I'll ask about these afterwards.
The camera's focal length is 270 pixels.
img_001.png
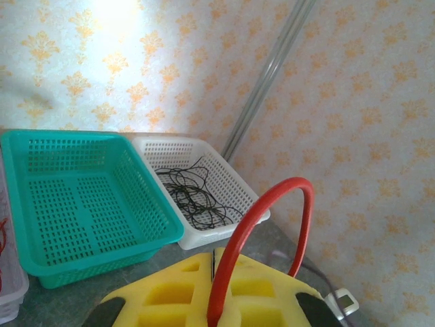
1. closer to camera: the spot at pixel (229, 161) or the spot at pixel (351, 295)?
The spot at pixel (351, 295)
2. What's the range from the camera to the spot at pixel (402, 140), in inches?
25.2 inches
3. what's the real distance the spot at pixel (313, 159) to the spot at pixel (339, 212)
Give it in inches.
6.6 inches
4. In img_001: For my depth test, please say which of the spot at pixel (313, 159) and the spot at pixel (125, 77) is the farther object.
The spot at pixel (313, 159)
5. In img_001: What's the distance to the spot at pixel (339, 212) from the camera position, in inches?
29.8 inches
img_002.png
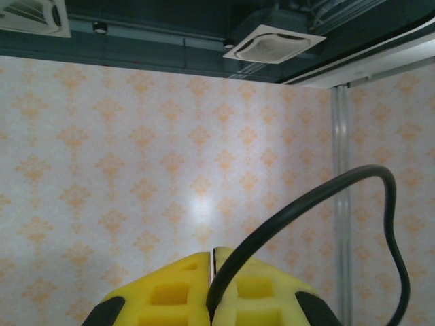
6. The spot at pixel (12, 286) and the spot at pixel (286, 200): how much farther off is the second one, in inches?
11.2 inches
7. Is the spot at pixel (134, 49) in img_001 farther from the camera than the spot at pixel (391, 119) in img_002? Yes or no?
No
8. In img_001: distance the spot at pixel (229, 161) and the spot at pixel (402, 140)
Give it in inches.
22.2 inches
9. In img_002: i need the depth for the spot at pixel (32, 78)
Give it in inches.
20.4 inches
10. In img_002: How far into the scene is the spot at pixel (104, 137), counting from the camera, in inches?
22.8 inches
